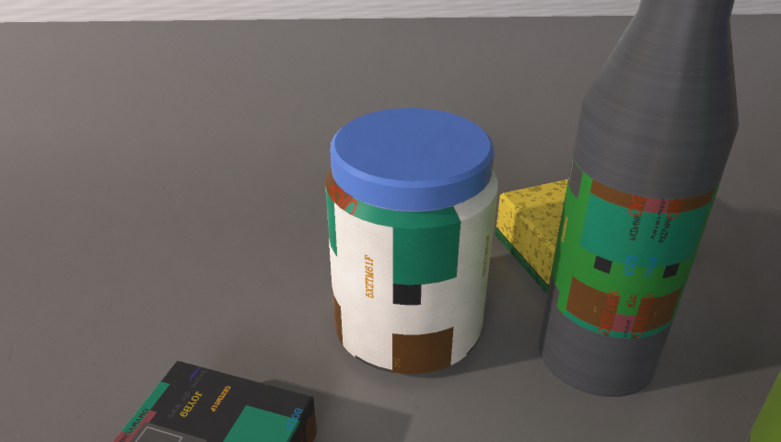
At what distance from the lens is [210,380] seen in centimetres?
29.1

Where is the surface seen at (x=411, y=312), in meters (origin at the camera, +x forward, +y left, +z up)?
(0.298, -0.010, -0.042)

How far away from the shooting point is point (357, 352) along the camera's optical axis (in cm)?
32.6

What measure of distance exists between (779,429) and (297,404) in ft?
0.59

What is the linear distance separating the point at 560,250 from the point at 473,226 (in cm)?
4.7

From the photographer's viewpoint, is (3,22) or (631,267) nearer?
(631,267)

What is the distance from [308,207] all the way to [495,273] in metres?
0.14

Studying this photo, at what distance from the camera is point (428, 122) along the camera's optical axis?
1.012ft

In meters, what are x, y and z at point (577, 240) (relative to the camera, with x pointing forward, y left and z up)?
(0.284, -0.081, -0.009)

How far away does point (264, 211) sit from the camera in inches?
17.75

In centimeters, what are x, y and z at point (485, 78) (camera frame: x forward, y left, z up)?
(64.5, -9.5, 14.1)

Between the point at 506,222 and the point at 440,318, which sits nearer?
the point at 440,318

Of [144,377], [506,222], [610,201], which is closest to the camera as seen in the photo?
[610,201]

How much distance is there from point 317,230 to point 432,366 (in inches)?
5.77

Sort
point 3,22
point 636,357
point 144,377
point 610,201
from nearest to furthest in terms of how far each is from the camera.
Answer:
point 610,201, point 636,357, point 144,377, point 3,22

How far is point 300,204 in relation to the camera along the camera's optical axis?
0.46m

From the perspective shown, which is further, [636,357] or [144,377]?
[144,377]

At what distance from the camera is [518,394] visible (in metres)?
0.32

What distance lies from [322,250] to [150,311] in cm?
10.8

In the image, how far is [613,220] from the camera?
0.867ft

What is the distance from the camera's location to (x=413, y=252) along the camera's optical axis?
27.8cm

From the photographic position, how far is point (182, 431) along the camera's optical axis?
0.882ft

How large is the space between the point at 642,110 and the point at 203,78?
50.1cm
